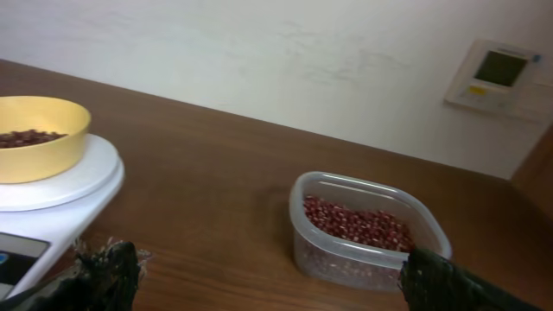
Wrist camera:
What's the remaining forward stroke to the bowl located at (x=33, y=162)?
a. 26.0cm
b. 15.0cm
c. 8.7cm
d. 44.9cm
b.

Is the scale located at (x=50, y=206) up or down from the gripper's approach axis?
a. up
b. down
b.

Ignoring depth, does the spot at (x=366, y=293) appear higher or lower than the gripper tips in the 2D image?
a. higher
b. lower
b.

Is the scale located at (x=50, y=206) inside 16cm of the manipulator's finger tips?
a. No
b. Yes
a.

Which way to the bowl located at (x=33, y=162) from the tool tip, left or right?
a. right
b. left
b.

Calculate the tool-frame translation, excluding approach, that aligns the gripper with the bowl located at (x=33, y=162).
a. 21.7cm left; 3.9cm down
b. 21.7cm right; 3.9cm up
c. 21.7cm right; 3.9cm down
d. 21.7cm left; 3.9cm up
a.

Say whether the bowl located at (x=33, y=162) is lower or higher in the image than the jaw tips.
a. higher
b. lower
a.

